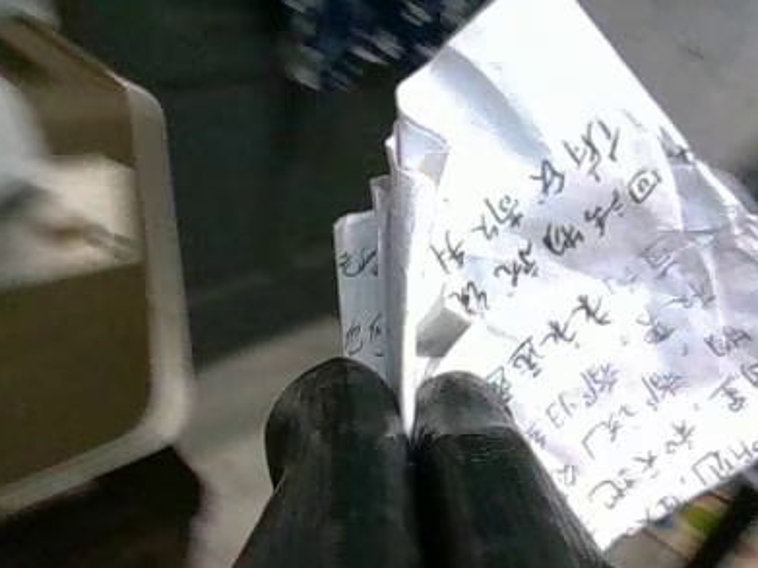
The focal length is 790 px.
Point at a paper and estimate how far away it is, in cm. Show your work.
Location: (570, 260)
Edges: (397, 100), (724, 479)
Span in pixels = √((724 - 397)² + (479 - 100)²) = 501 px
Physical span ≈ 7.7 cm
Depth = focal length × physical span / span in pixels = 790 × 7.7 / 501 = 12.1 cm
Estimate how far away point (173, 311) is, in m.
0.432
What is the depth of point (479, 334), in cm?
11.5
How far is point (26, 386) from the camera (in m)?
0.379
